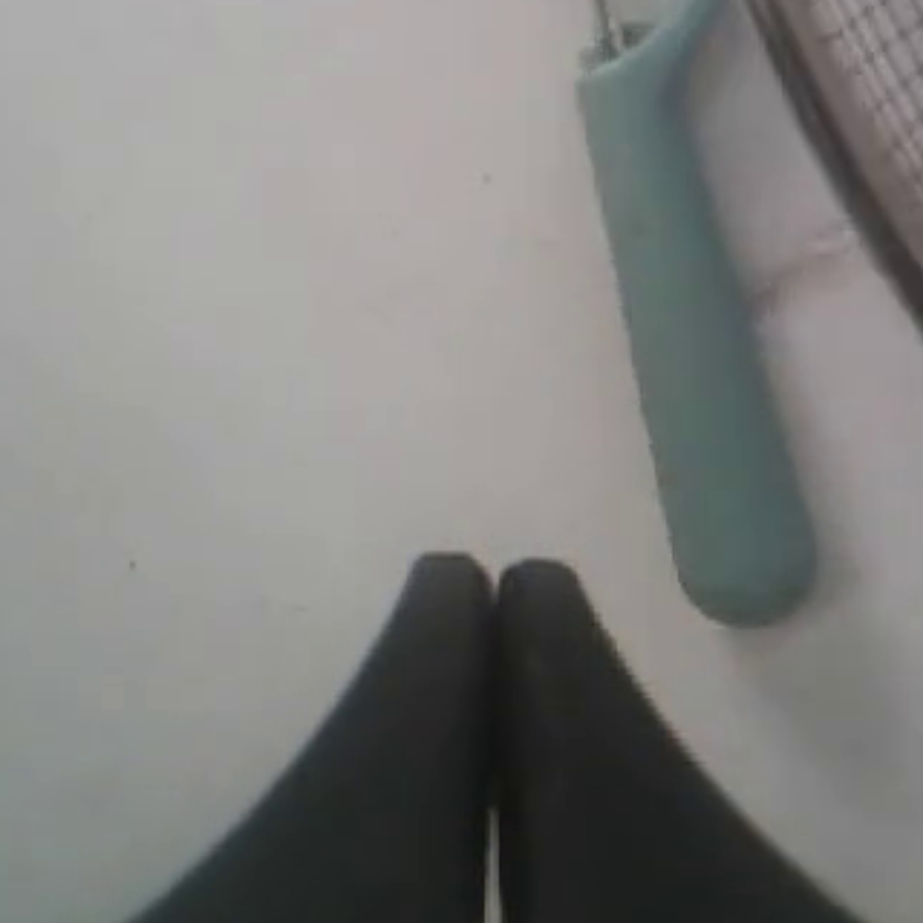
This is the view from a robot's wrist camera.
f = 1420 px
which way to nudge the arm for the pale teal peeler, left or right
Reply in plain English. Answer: Hmm, right.
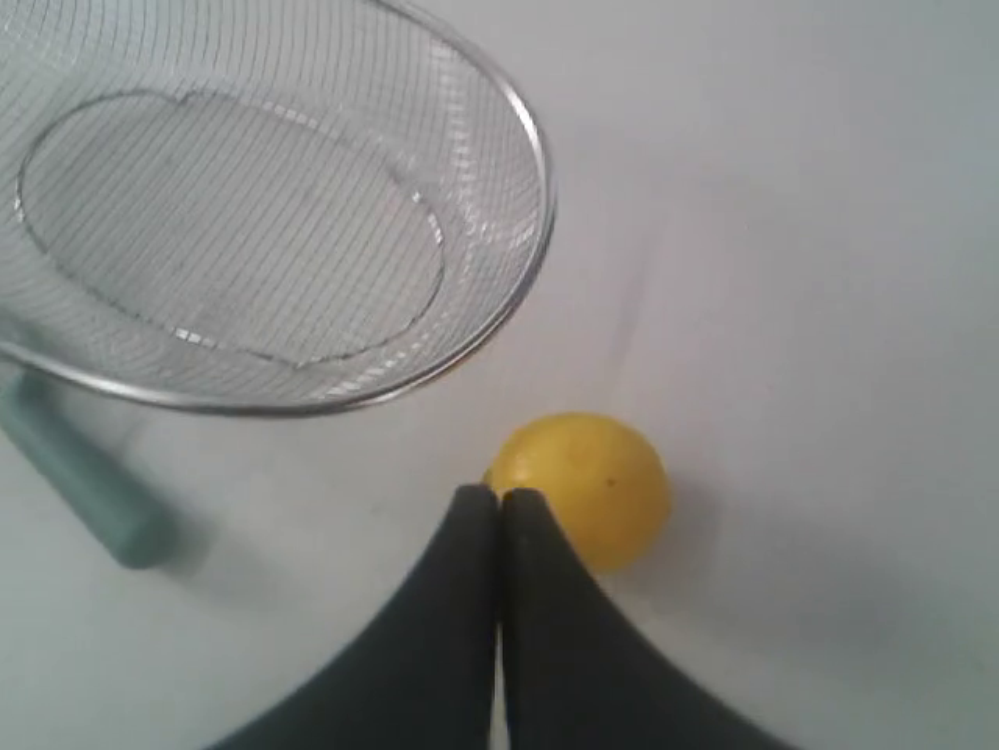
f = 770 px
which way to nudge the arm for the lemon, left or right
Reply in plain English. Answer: Hmm, right.
